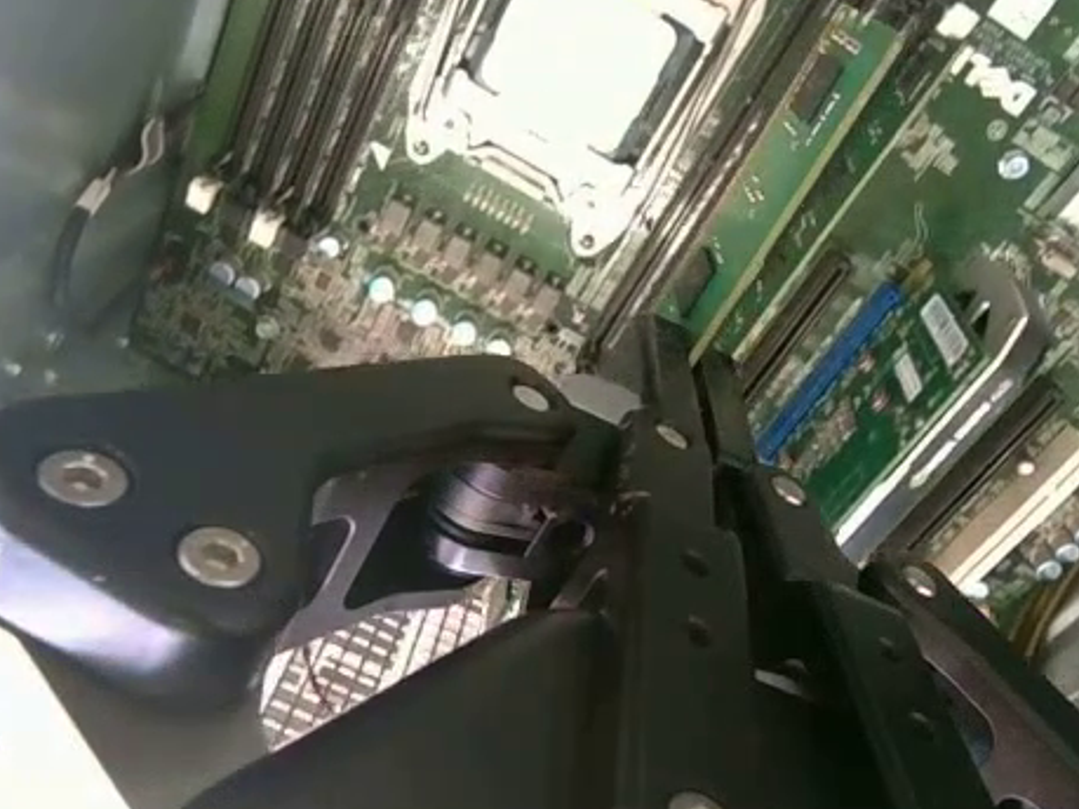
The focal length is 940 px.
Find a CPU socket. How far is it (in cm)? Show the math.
Pixel: (595, 29)
Opposite edges: (449, 6), (711, 104)
Apparent size = √((711 − 449)² + (104 − 6)²) = 280 px
Physical size ≈ 7.6 cm
Distance from the camera = focal length × physical size / apparent size = 940 × 7.6 / 280 = 25.5 cm
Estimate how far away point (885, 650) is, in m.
0.10
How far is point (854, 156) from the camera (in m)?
0.26
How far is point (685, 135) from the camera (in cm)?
26.3
